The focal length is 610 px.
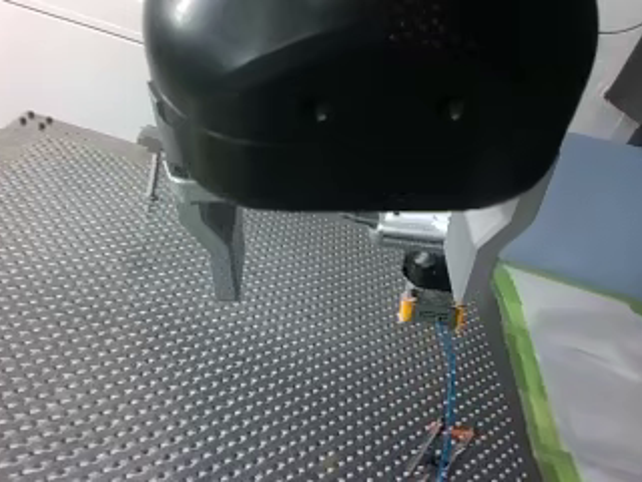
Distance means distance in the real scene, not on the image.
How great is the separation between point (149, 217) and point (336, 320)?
0.30m

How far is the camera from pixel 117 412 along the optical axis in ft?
1.86

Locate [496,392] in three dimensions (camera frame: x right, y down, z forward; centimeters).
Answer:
(22.1, 19.1, 77.2)

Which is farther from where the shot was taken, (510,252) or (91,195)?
(510,252)

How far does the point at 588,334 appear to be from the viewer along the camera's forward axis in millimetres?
983

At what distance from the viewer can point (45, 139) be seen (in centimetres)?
94.7

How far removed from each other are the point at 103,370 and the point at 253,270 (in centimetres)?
27.5

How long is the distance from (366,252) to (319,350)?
0.27m

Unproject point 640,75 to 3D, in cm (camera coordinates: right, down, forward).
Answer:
(75.4, -39.0, 148.2)

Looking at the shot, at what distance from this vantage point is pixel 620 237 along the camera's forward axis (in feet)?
4.14

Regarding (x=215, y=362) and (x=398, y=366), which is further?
(x=398, y=366)

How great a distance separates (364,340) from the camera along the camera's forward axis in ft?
2.55

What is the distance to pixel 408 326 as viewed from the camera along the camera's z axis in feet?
2.73

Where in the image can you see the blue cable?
(450, 378)

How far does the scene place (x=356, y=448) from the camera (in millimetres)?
622

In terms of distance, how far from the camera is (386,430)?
65.7cm

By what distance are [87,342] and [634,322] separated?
0.90m
